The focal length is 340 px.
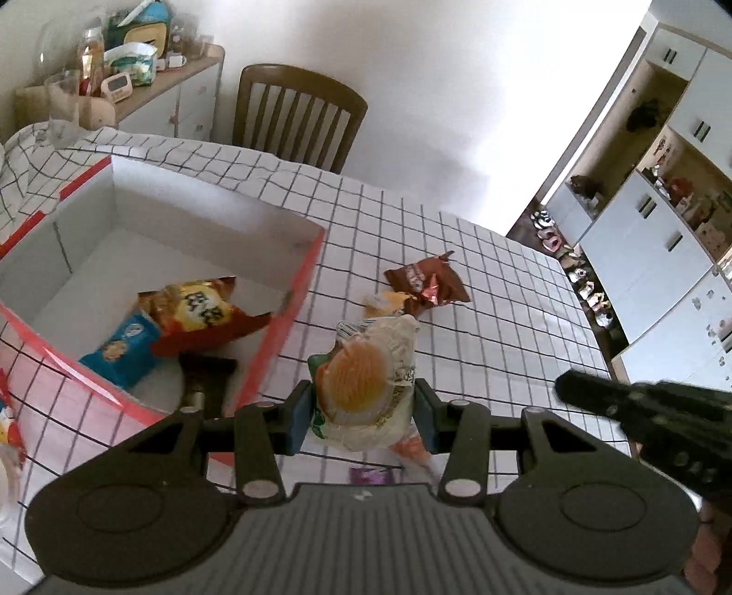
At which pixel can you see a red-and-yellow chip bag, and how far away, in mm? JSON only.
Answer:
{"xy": [200, 314], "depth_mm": 251}

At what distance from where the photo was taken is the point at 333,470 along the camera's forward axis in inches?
10.76

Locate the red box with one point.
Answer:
[287,319]

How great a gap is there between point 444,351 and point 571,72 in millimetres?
1119

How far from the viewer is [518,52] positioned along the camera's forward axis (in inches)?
32.43

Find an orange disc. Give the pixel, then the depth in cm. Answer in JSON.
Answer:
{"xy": [366, 380], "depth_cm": 12.4}

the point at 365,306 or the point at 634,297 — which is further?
the point at 634,297

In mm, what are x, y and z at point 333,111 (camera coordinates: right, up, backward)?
(-101, 585, -971)

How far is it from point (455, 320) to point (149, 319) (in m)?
0.361

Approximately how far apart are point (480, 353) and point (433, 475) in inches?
7.09

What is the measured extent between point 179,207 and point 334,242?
212 millimetres

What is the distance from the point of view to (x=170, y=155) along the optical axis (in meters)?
0.462

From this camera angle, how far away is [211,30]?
78.1 cm

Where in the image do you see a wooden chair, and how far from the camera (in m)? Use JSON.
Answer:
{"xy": [297, 118], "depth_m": 1.020}

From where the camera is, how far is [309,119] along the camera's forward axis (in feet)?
3.325

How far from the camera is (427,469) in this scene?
299 millimetres

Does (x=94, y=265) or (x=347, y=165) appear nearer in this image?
(x=94, y=265)

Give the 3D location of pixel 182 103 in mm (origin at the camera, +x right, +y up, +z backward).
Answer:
(-492, 526, -722)

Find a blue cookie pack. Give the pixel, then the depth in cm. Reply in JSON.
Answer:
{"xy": [120, 350], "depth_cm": 22.9}

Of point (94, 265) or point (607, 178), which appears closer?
point (94, 265)

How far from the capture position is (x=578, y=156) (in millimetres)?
2380

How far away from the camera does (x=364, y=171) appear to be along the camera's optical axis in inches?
47.73
